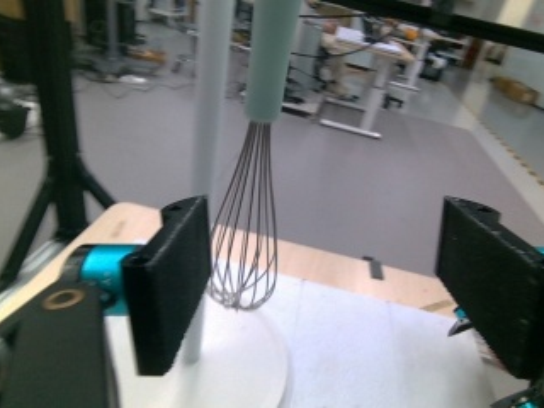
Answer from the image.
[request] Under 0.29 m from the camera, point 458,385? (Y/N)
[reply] N
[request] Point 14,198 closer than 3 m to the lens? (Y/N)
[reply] Y
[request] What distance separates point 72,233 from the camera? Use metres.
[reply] 1.42 m
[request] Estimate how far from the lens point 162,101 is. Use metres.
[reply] 2.73 m
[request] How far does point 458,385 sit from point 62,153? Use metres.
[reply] 1.27 m
